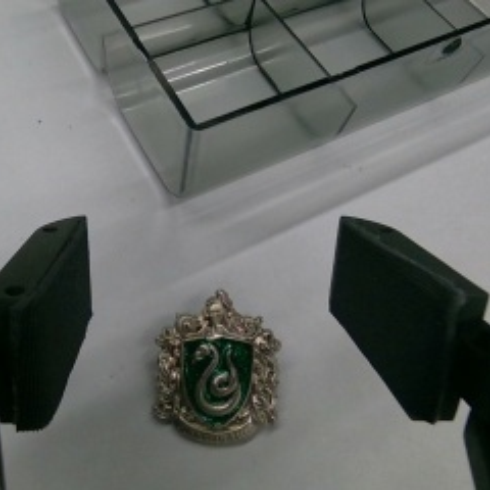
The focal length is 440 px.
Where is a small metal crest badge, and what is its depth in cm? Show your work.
Position in the image: (217, 348)
Endpoints: (212, 444), (221, 291)
Size in the image = √((221 − 212)² + (444 − 291)²) = 153 px
Real size ≈ 4.0 cm
Distance from the camera = focal length × real size ÷ size in the image = 440 × 4.0 ÷ 153 = 11.5 cm
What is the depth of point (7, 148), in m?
0.156
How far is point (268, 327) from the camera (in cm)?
13.5
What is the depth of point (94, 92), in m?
0.170
